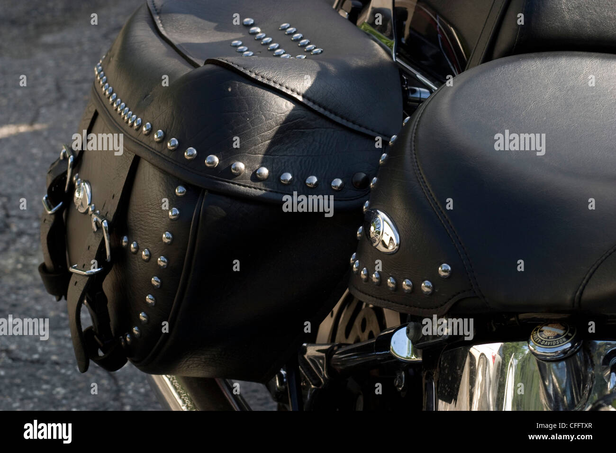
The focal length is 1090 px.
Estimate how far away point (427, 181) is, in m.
0.946
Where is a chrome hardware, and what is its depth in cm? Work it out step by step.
Location: (382, 231)
Edge pixels: (369, 209), (394, 252)
Apparent size = √((394 - 369)² + (252 - 209)²) = 50 px
Physical size ≈ 4.4 cm
Depth = focal length × physical size / apparent size = 1090 × 4.4 / 50 = 95.9 cm
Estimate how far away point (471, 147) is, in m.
0.941
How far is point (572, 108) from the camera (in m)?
0.975
